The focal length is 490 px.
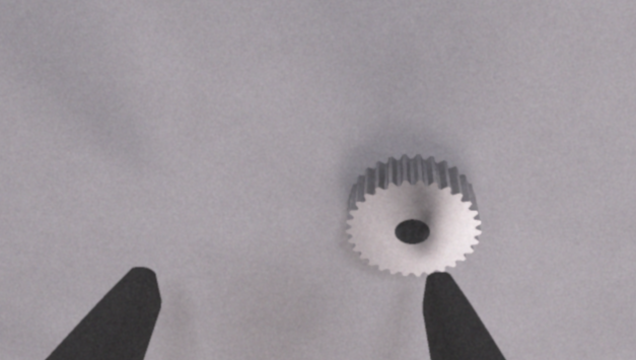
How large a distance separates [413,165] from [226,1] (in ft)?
0.209

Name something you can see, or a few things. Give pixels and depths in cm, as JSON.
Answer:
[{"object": "gear", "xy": [418, 200], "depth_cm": 12.9}]

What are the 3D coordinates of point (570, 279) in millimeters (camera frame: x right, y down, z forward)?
(81, 32, 158)

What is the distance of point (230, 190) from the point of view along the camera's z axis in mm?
151

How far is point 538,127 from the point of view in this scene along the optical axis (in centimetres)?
12.4

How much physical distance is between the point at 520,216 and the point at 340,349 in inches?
3.67

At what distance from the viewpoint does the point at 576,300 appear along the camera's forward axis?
0.164 meters

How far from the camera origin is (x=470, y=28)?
0.111 metres

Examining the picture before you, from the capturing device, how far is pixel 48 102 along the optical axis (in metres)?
0.138

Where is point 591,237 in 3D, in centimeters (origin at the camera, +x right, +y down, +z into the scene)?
(8.2, 1.7, 14.6)

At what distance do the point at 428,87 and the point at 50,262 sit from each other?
151 mm

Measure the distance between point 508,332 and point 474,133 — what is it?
89 mm

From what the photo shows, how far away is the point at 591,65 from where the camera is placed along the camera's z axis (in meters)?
0.112

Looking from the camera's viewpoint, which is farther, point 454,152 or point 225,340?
point 225,340

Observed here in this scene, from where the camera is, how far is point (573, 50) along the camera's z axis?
4.36 inches

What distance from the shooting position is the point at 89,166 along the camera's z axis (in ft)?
0.498
